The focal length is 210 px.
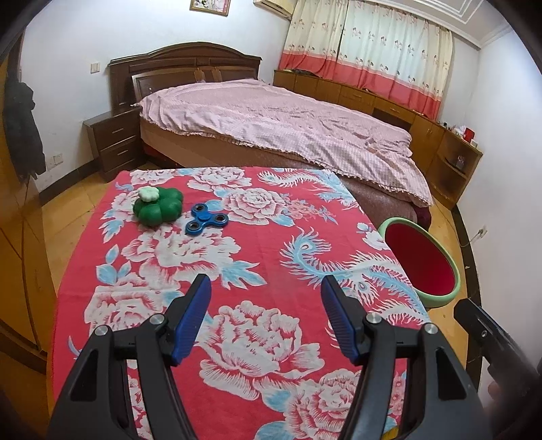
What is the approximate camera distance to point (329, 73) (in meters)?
2.487

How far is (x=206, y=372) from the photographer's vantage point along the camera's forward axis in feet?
0.559

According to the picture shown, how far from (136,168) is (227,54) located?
5.648 ft

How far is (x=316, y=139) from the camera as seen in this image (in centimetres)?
83.3

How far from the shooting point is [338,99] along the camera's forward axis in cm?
251.9

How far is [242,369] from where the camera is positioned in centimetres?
17.9

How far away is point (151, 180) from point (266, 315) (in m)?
0.377

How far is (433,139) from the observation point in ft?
6.047

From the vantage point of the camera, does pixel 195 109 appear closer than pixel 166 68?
Yes

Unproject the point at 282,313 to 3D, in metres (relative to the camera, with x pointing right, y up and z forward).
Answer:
(0.017, -0.109, 0.235)

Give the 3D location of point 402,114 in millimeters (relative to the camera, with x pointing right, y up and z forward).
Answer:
(1839, 1492, 2122)

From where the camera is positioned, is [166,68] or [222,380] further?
[166,68]

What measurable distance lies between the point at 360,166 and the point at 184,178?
0.642 metres

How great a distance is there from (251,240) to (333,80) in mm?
3332

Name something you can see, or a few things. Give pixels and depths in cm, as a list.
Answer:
- floral tablecloth [237,270]: 27.4 cm
- bed [271,125]: 93.8 cm
- blue fidget spinner [204,217]: 32.6 cm

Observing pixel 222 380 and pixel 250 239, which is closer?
pixel 222 380

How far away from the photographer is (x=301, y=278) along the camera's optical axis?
0.276 metres

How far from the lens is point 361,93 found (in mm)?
2304
